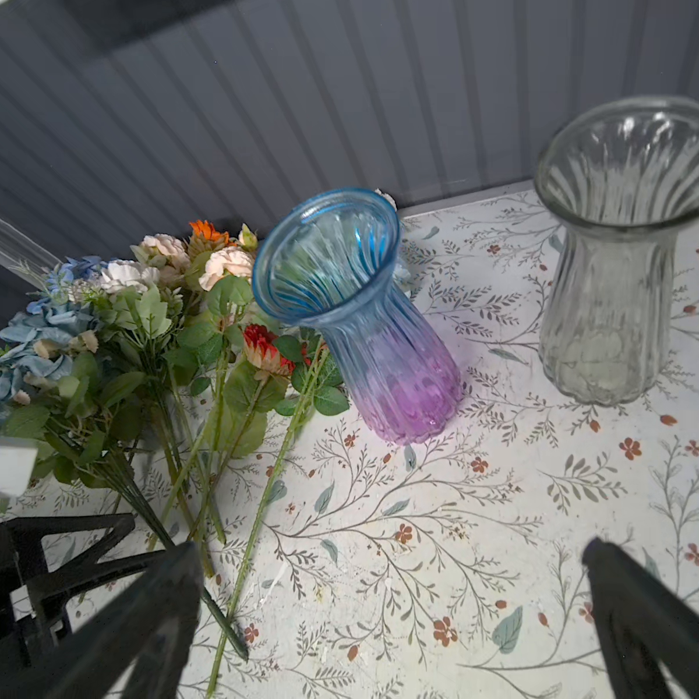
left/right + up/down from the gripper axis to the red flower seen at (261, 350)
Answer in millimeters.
Left: 148 millimeters, then down: 120 millimeters.
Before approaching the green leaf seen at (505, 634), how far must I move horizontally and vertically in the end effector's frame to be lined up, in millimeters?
Right: 85 millimeters, then down: 234 millimeters.
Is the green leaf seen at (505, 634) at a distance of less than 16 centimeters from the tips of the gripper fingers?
No.
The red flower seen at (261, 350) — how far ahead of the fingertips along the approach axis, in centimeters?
32.8 centimeters.
